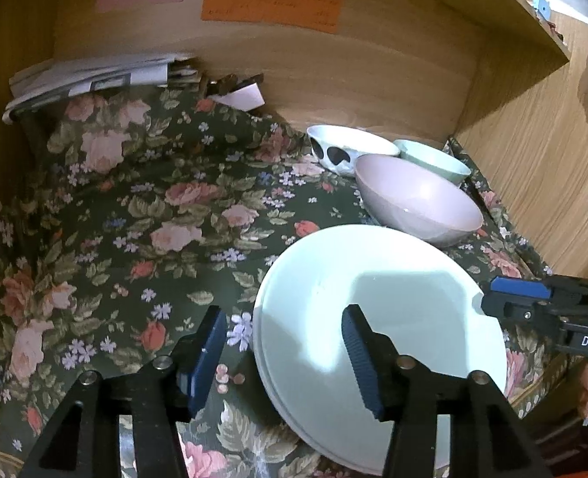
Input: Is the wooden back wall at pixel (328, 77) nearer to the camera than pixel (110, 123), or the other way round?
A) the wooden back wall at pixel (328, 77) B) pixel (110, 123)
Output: B
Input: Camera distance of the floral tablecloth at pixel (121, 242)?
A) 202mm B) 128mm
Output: A
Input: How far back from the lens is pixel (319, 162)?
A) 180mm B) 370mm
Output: B
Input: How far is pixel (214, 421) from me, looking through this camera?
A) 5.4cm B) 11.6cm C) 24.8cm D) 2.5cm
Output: B
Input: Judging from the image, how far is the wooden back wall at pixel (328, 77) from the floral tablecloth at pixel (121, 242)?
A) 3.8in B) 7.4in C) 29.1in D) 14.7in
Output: D
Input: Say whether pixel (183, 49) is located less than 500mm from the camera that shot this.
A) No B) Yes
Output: B
